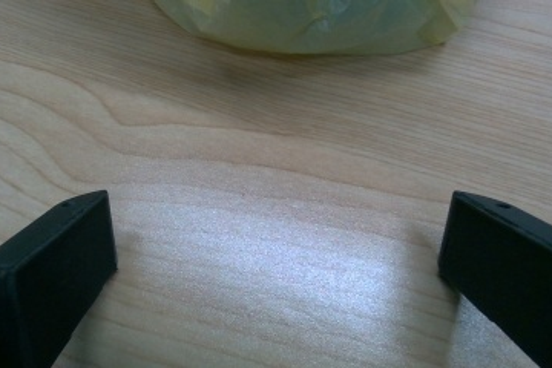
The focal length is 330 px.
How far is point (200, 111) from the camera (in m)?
0.122
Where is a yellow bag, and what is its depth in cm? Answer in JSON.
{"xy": [313, 19], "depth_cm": 11.0}
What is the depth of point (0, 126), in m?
0.119
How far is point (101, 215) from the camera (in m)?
0.078
